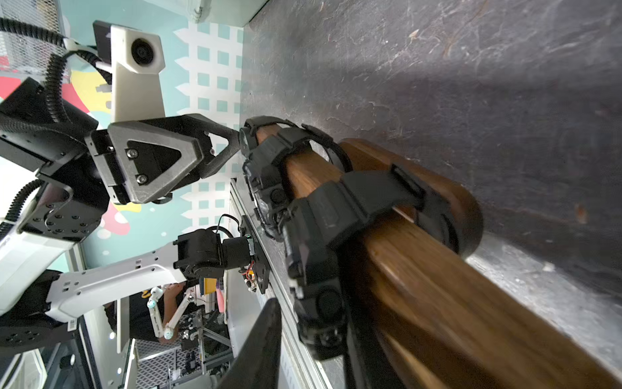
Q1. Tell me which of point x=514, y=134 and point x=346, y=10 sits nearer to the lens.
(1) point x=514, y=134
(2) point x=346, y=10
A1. 1

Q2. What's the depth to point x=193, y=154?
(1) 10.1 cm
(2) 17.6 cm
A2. 2

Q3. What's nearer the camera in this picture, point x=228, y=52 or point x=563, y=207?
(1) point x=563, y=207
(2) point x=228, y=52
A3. 1

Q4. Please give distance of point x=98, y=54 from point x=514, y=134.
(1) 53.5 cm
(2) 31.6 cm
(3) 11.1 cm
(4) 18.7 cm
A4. 2

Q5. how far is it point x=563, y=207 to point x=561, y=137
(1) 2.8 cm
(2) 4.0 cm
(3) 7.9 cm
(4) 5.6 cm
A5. 1

